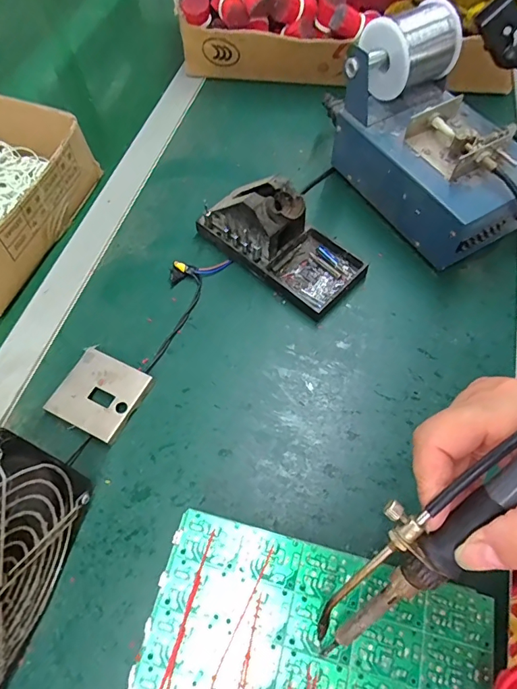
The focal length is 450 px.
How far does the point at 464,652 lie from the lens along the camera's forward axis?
0.766 feet

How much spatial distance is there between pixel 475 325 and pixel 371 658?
28.7 cm

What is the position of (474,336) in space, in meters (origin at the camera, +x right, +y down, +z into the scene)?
(0.194, -0.008, 0.401)

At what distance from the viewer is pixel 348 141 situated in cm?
46.6

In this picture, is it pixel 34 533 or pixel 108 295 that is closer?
pixel 34 533

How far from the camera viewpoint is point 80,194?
1.634 feet

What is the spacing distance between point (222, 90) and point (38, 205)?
321 millimetres

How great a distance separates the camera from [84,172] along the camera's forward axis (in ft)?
1.610

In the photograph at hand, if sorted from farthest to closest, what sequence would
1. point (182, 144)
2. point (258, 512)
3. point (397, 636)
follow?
point (182, 144) > point (258, 512) > point (397, 636)

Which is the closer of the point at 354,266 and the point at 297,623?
the point at 297,623

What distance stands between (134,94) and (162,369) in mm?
587

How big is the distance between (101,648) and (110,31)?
894mm

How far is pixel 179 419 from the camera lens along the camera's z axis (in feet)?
1.211

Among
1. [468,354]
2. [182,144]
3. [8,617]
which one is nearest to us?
[8,617]

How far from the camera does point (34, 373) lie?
0.398 m

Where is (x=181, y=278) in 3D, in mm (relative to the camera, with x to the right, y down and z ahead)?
(-76, -65, 438)

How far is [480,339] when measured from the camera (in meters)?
0.399

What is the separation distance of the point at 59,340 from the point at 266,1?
18.73 inches

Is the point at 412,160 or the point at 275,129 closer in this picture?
the point at 412,160

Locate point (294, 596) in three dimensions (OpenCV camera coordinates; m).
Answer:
(0.020, 0.139, 0.248)

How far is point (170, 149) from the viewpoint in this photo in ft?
1.770

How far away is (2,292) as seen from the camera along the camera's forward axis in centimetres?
41.4

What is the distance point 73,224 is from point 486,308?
43.8 cm
